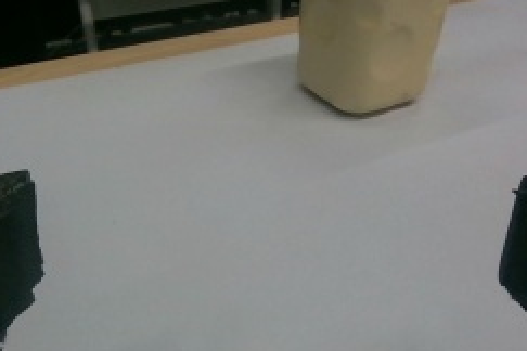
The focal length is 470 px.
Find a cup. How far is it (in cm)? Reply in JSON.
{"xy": [376, 18], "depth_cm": 30.2}
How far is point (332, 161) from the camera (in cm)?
30.6
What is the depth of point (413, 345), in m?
0.197
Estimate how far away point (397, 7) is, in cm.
30.1
